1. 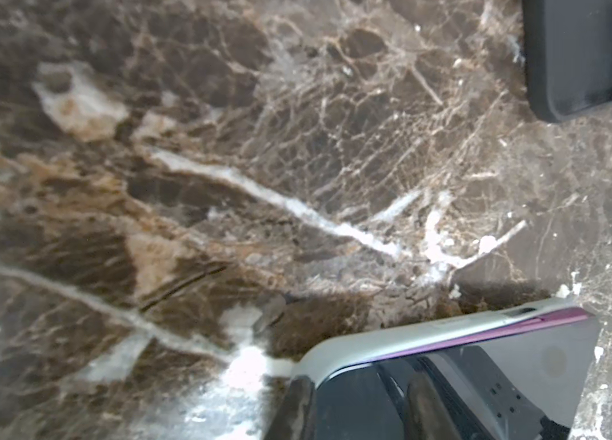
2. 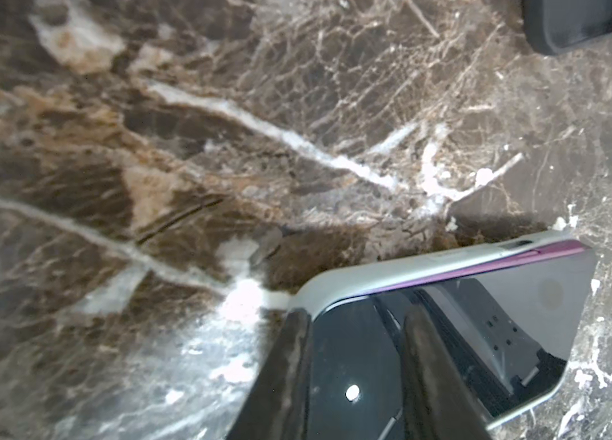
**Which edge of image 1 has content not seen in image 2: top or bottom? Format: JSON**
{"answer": "top"}

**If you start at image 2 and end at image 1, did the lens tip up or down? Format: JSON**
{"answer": "up"}

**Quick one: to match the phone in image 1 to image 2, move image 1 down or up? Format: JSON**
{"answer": "up"}

